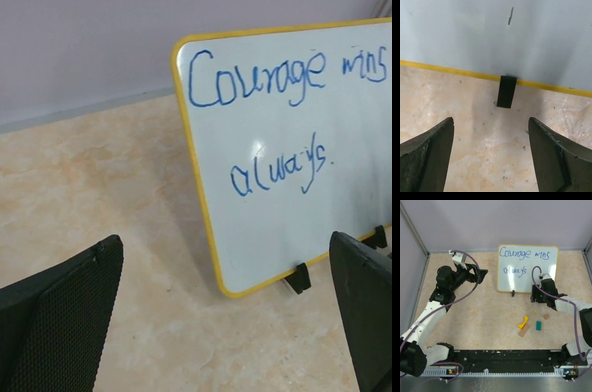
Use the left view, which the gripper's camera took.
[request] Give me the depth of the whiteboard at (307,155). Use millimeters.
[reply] Its depth is about 407 mm.
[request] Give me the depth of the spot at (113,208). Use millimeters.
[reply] Its depth is about 470 mm.
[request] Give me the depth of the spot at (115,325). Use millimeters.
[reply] Its depth is about 390 mm.
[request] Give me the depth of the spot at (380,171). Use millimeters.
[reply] Its depth is about 460 mm.
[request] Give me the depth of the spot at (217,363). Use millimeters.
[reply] Its depth is about 382 mm.
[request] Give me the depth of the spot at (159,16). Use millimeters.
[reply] Its depth is about 527 mm.
